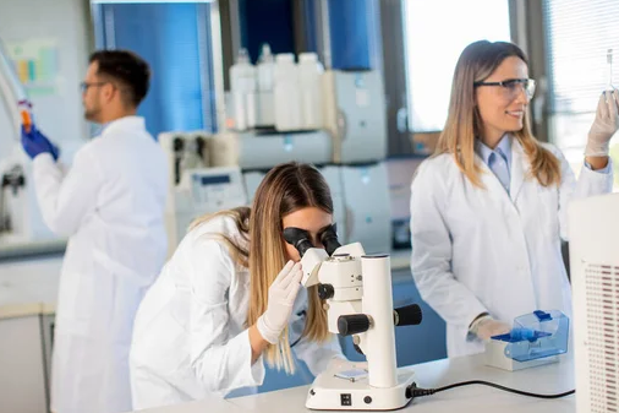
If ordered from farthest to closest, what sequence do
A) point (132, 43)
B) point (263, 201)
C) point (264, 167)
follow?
point (132, 43) → point (264, 167) → point (263, 201)

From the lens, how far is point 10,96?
17.0 feet

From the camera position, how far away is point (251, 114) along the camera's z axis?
365 centimetres

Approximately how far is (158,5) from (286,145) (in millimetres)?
2623

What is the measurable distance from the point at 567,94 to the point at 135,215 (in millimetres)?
1891

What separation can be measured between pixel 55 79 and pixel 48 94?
11 cm

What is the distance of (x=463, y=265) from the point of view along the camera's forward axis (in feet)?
7.55

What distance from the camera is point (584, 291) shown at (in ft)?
4.05

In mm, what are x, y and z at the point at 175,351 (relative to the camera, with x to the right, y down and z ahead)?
(-313, 337, 1952)

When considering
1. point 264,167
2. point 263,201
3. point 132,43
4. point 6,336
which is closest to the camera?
point 263,201

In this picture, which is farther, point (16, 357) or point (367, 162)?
point (367, 162)

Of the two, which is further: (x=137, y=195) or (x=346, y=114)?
(x=346, y=114)

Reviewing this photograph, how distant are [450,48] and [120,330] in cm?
225

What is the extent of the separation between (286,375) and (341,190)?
1454mm

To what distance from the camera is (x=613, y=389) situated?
1.20m

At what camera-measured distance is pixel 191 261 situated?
1.85 metres

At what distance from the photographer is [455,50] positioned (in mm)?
4148

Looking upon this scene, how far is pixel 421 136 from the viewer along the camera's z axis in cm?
415

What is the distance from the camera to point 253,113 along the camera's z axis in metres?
3.65

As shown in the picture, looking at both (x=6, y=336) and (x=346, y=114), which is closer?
(x=6, y=336)

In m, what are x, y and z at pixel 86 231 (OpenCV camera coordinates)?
(-0.76, 0.08, 2.86)

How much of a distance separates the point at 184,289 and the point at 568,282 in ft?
3.62

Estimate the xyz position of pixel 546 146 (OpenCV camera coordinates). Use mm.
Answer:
(671, -170, 2382)
